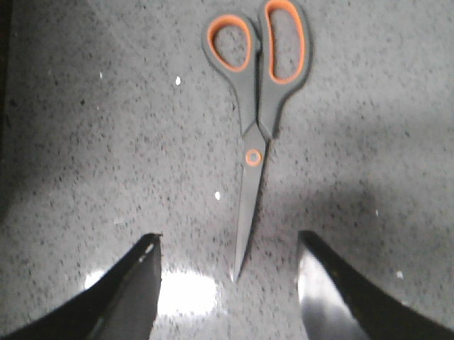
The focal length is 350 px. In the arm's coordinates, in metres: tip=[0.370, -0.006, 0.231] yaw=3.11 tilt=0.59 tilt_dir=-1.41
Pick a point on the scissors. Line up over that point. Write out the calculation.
Scissors: pixel (259, 110)
Going straight down, the gripper lands at: (254, 248)
Gap right in the picture ≈ 0.009 m
Gap up in the picture ≈ 0.095 m
Picture right, in the arm's axes = (cos(yaw), sin(yaw)) = (cos(3.11), sin(3.11)) = (-1.000, 0.032)
Picture up, in the arm's axes = (-sin(yaw), cos(yaw)) = (-0.032, -1.000)
Move = gap right × picture right + gap up × picture up = 0.009 × (-1.000, 0.032) + 0.095 × (-0.032, -1.000) = (-0.012, -0.095) m
New position = tip + move = (0.370, -0.006) + (-0.012, -0.095) = (0.358, -0.101) m
Distance to move = √((-0.012)² + (-0.095)²) = 0.096 m
Lined up to begin with (within 0.02 m)? 0.096 ≥ 0.02, so no
